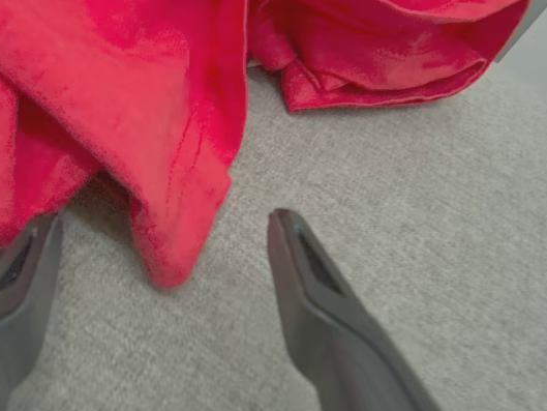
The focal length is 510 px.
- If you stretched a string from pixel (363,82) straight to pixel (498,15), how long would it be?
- Approximately 0.046 meters.
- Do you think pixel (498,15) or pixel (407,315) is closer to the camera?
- Pixel (407,315) is the nearer one.
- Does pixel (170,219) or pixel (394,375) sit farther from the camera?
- Probably pixel (170,219).
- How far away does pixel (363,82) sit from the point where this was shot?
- Approximately 0.176 meters.
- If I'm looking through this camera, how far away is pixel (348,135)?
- It's roughly 0.181 meters from the lens.
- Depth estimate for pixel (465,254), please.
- About 0.166 meters from the camera.
